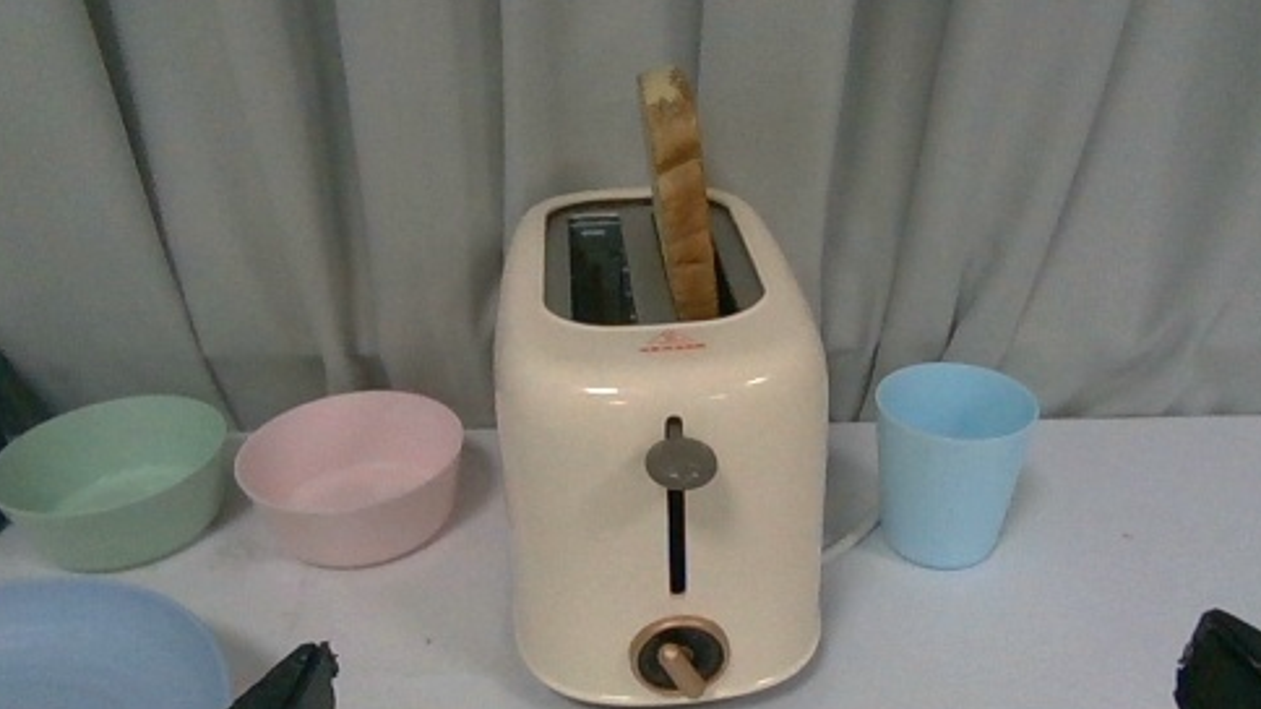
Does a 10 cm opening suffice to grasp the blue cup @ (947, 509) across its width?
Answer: yes
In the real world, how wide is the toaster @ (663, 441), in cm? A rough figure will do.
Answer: 12
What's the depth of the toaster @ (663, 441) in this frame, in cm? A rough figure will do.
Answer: 35
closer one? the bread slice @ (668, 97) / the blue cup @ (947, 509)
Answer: bread slice
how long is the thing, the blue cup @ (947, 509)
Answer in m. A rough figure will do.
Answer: 0.10
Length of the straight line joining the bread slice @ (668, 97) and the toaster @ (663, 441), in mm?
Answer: 145
